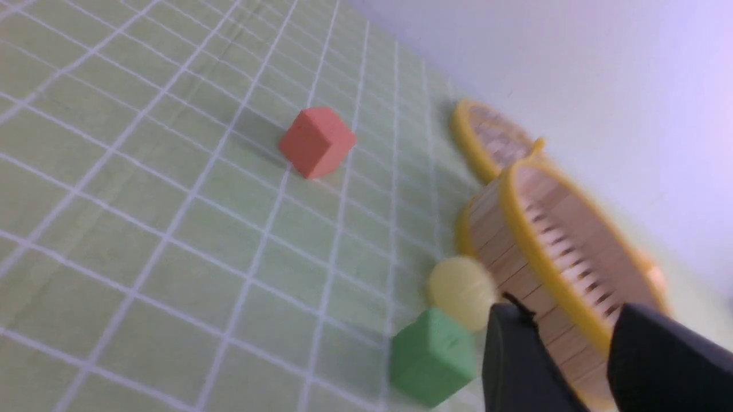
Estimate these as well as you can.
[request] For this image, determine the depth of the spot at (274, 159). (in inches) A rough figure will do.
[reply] 14 inches.
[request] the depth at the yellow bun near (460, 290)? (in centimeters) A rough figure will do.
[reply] 36 centimeters.
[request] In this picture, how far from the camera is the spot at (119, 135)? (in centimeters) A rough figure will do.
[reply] 29 centimeters.
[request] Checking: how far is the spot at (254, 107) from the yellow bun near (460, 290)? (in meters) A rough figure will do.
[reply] 0.21 meters.
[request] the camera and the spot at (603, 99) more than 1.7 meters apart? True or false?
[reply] False.
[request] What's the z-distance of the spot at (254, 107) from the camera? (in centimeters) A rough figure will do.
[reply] 40 centimeters.
